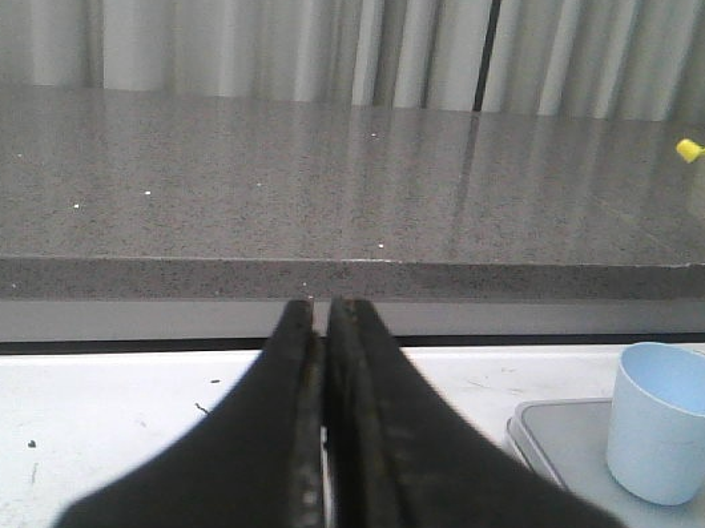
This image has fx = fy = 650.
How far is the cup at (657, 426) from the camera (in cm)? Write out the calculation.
Actual size ≈ 10.2 cm
Opposite edges: (624, 487), (699, 354)
Size in pixels = √((699 − 624)² + (487 − 354)²) = 153 px
Depth = focal length × actual size / size in pixels = 650 × 10.2 / 153 = 43.3 cm
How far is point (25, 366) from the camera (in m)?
0.565
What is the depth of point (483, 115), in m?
1.224
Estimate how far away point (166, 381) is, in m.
0.563
